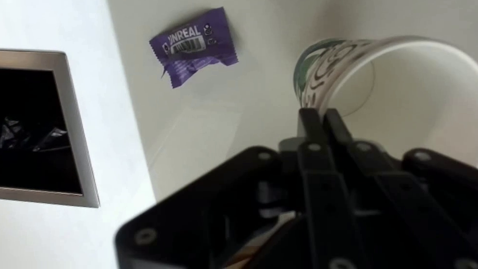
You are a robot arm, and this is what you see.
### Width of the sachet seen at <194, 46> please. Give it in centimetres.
About 4.2cm.

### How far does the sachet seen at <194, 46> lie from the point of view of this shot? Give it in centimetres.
About 30.0cm.

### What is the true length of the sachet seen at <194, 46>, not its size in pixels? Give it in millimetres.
About 69mm.

